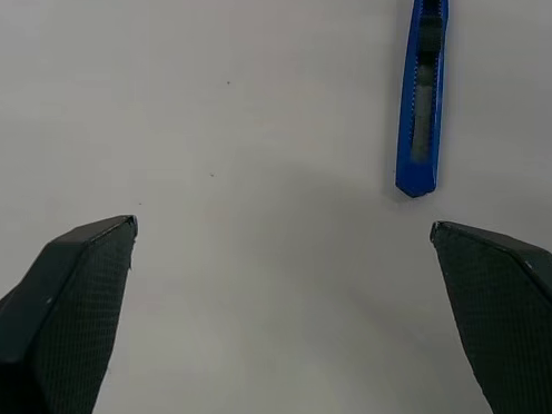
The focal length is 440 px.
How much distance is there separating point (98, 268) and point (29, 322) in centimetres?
1.9

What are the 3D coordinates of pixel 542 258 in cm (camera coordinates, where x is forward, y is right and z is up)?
(7.4, 4.4, -0.8)

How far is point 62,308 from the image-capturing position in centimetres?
6.3

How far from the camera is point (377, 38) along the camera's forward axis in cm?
21.2

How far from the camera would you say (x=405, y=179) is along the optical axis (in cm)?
16.6

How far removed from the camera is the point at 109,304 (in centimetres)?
8.2

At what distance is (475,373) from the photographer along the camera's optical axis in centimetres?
8.5

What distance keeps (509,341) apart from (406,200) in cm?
9.5

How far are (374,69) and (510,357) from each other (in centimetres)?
15.5

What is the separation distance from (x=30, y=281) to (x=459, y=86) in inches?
7.23

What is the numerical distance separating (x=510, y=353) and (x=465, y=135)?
0.401 ft

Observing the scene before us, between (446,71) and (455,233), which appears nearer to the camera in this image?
(455,233)

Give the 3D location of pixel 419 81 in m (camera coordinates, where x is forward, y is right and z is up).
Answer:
(0.189, 0.060, 0.053)

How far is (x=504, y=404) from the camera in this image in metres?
0.075

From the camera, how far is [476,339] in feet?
0.278

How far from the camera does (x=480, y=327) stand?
0.275 feet

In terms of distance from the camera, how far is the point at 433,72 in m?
0.189

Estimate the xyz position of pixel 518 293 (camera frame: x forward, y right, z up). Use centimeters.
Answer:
(7.3, 3.9, -1.4)

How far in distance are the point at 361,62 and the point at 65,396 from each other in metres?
0.185
